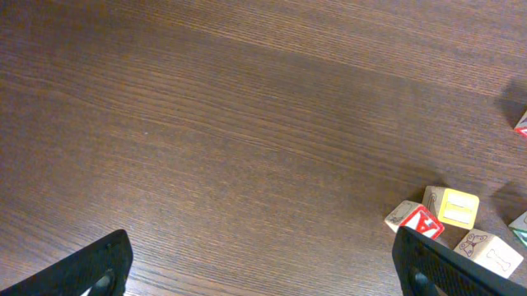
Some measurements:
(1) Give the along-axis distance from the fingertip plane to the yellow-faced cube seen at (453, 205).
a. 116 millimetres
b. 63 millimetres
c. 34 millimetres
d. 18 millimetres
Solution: a
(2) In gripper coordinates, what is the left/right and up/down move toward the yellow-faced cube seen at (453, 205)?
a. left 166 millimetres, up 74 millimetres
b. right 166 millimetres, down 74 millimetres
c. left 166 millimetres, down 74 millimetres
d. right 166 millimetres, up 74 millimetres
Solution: b
